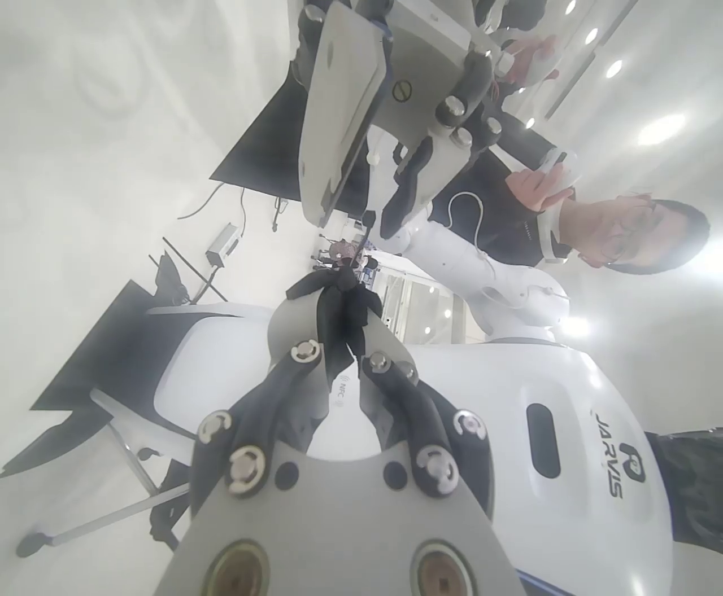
Prompt: How far off is point <246, 215> from whoever took this picture?
Response: 188.0 cm

Prompt: Point <208, 36> is less than 60 cm from camera, true? True or false?
Response: true

Prompt: Estimate the distance between the camera and point <194, 189>.
Response: 34.1 cm

Prompt: How far away from the viewer does point <556, 398> sit?
Response: 28.7 cm

Prompt: Guess how far point <540, 498> is from the lens.
Response: 25.0 cm

Prompt: Who is nearer to the camera, point <192, 122> or point <133, 217>?
Response: point <133, 217>

